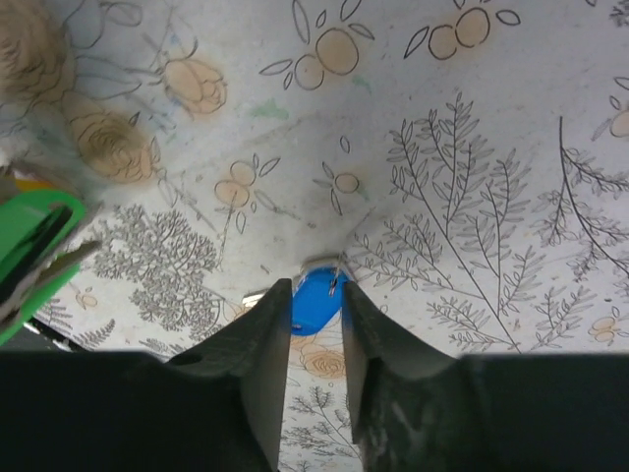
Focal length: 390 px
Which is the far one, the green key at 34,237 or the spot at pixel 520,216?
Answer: The spot at pixel 520,216.
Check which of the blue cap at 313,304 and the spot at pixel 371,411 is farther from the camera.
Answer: The blue cap at 313,304.
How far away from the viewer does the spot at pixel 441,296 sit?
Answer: 16.8 cm.
